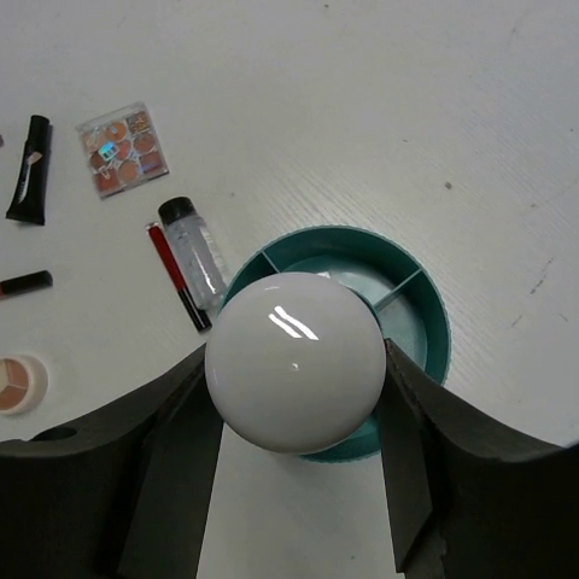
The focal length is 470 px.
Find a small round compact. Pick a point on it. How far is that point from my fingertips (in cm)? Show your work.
Where the fingertips would meet: at (303, 349), depth ~ 14.9 cm
Small round compact: at (13, 385), depth ~ 38.1 cm
Forward = object depth - fingertip depth = 38.1 - 14.9 = 23.2 cm
Right of the fingertips ~ -24.6 cm
Down from the fingertips ~ 5.6 cm
Straight-line distance = sqrt(forward**2 + right**2 + down**2) = sqrt(23.2**2 + (-24.6)**2 + 5.6**2) = 34.3 cm
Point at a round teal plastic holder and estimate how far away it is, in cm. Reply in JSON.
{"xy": [375, 259], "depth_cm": 34.6}
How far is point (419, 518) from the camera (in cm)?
8.0
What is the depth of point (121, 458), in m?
0.066
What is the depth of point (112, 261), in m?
0.410
